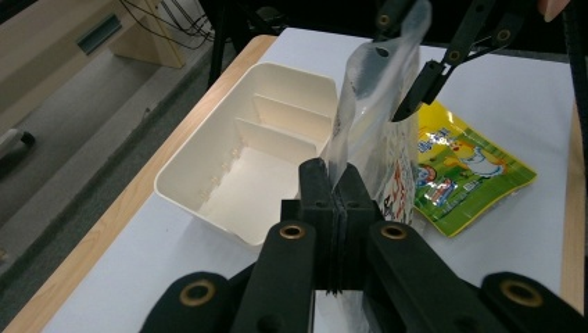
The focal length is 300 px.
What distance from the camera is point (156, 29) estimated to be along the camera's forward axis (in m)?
1.433

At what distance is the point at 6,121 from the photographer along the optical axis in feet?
3.461

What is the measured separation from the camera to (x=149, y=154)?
51.84 inches

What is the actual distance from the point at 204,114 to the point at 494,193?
1.500 feet

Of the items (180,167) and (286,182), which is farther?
(286,182)

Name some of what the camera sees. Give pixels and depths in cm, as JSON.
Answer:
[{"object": "white tray", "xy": [229, 172], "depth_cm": 43.4}]

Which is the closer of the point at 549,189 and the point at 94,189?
the point at 549,189

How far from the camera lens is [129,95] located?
1.568m

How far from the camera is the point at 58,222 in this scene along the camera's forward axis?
1.191m

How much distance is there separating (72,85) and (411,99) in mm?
2065

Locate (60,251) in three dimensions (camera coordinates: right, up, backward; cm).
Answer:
(-87.8, -31.9, -111.9)

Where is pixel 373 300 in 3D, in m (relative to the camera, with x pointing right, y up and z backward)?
(0.019, -0.032, -0.073)

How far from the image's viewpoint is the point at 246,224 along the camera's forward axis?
38.6cm

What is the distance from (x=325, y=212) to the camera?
81 mm

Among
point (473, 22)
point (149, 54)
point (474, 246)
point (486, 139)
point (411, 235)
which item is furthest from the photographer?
point (149, 54)

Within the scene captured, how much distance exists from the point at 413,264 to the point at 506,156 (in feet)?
1.289

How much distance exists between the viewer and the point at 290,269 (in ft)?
0.197

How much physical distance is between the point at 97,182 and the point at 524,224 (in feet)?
4.743
